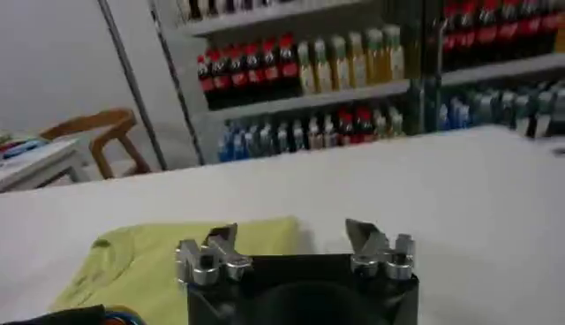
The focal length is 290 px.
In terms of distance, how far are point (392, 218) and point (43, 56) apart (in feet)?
8.042

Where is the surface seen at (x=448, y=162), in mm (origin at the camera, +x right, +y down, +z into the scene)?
(244, -9, 435)

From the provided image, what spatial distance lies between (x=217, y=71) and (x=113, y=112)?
33.82 inches

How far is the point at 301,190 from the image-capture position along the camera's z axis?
440mm

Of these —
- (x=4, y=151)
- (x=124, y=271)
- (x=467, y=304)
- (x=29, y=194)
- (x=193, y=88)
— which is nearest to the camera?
(x=467, y=304)

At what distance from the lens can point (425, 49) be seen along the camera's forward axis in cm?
103.8

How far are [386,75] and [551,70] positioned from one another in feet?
2.550

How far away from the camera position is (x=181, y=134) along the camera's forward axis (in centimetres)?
203.1

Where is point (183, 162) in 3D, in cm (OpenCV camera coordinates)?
(-75.0, -4.5, 213.2)

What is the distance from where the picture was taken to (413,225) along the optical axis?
32.9 centimetres

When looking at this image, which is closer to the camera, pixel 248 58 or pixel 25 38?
pixel 248 58

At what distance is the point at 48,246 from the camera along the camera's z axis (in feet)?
1.412

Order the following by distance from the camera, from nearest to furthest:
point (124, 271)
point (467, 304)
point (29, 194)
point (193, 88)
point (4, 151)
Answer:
point (467, 304) → point (124, 271) → point (29, 194) → point (4, 151) → point (193, 88)

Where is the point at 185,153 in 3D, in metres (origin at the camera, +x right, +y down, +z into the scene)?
(-0.718, -0.107, 2.096)

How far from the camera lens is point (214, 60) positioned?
1.253m

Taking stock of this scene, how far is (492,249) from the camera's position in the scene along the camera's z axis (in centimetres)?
27.9

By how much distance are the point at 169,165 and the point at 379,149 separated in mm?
1934

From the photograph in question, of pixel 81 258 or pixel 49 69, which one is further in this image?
pixel 49 69

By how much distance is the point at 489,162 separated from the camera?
41.5cm

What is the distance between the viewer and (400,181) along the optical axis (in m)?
0.415

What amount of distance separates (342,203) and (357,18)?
4.316 feet

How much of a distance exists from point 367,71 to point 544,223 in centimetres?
101.1

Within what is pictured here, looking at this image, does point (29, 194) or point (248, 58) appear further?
point (248, 58)
